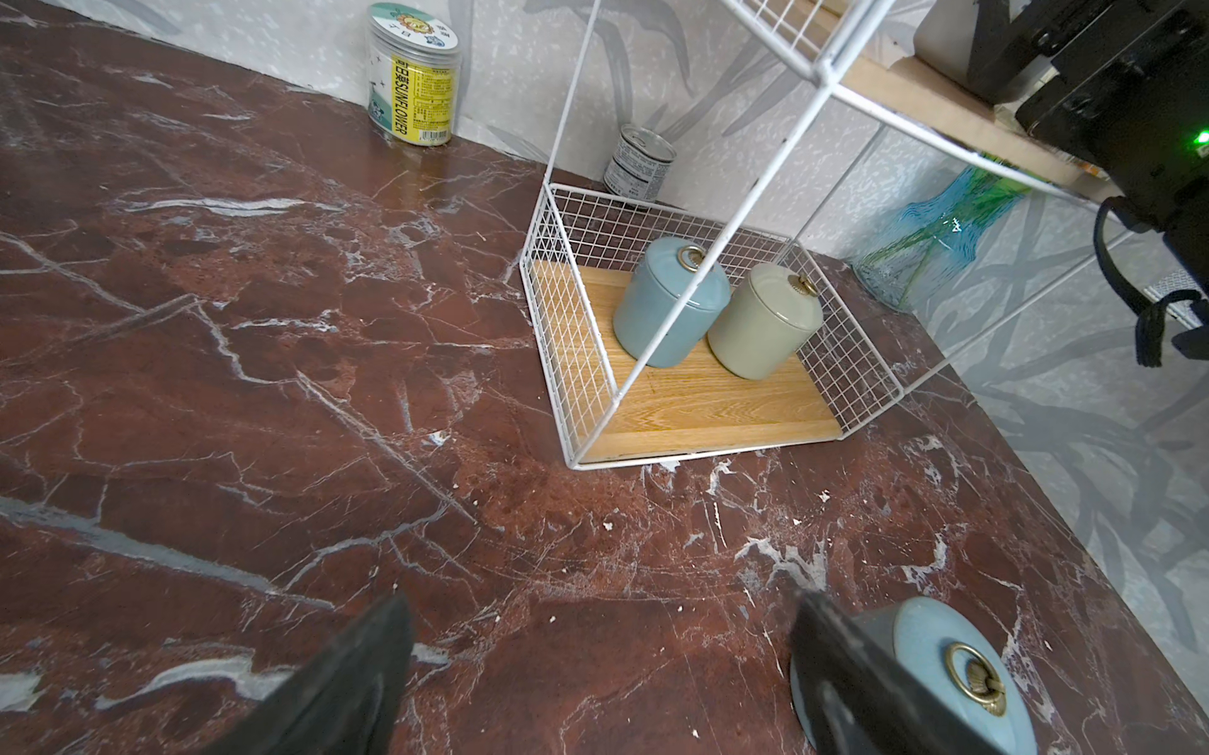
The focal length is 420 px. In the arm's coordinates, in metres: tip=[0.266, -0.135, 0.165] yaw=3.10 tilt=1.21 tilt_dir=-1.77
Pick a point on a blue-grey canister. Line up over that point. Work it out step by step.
Blue-grey canister: at (674, 258)
Spot straight below the gripper: (476, 694)
Error right in the image ≈ 0.082 m
Error up in the image ≈ 0.247 m
Image right, in the arm's axes = (cos(yaw), sin(yaw)) = (cos(3.10), sin(3.10)) = (-0.999, 0.042)
Image up, in the arm's axes = (-sin(yaw), cos(yaw)) = (-0.042, -0.999)
Move = error right * image right + error up * image up = 0.082 * (-0.999, 0.042) + 0.247 * (-0.042, -0.999) = (-0.092, -0.243) m
New position = tip + move = (0.266, -0.135) + (-0.092, -0.243) = (0.174, -0.378) m
Length of the move = sqrt((-0.092)^2 + (-0.243)^2) = 0.260 m
Already lined up (within 0.02 m)? 0.260 >= 0.02, so no
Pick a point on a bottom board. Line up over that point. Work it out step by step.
Bottom board: at (690, 407)
Spot straight below the gripper: (476, 694)
Error right in the image ≈ 0.141 m
Error up in the image ≈ 0.192 m
Image right, in the arm's axes = (cos(yaw), sin(yaw)) = (cos(3.10), sin(3.10)) = (-0.999, 0.042)
Image up, in the arm's axes = (-sin(yaw), cos(yaw)) = (-0.042, -0.999)
Move = error right * image right + error up * image up = 0.141 * (-0.999, 0.042) + 0.192 * (-0.042, -0.999) = (-0.149, -0.186) m
New position = tip + move = (0.266, -0.135) + (-0.149, -0.186) = (0.117, -0.321) m
Length of the move = sqrt((-0.149)^2 + (-0.186)^2) = 0.238 m
Already lined up (within 0.02 m)? 0.238 >= 0.02, so no
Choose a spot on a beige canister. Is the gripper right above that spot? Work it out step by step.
Beige canister: at (762, 328)
Spot straight below the gripper: (476, 694)
Error right in the image ≈ 0.179 m
Error up in the image ≈ 0.237 m
Image right, in the arm's axes = (cos(yaw), sin(yaw)) = (cos(3.10), sin(3.10)) = (-0.999, 0.042)
Image up, in the arm's axes = (-sin(yaw), cos(yaw)) = (-0.042, -0.999)
Move = error right * image right + error up * image up = 0.179 * (-0.999, 0.042) + 0.237 * (-0.042, -0.999) = (-0.189, -0.229) m
New position = tip + move = (0.266, -0.135) + (-0.189, -0.229) = (0.077, -0.364) m
Length of the move = sqrt((-0.189)^2 + (-0.229)^2) = 0.297 m
Lined up (within 0.02 m)? 0.297 >= 0.02, so no
